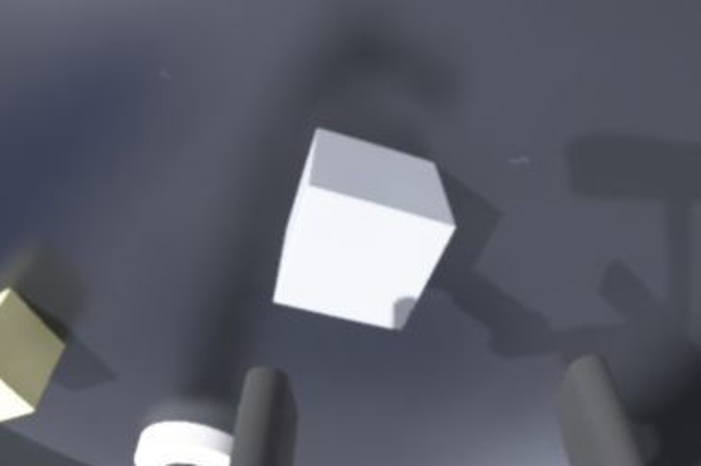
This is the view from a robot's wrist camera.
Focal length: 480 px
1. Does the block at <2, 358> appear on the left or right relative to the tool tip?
Looks like left.
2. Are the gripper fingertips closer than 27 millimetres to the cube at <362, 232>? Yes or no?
No
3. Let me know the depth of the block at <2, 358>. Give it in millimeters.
Around 197 millimetres.
